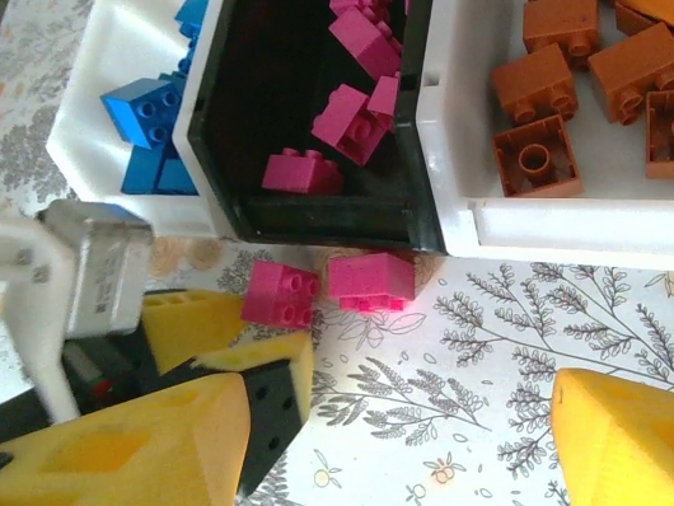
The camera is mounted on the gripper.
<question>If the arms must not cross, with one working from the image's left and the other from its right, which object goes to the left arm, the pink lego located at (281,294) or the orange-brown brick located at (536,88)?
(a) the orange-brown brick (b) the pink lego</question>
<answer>(b)</answer>
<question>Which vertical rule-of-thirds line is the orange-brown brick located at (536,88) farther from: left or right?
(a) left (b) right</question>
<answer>(a)</answer>
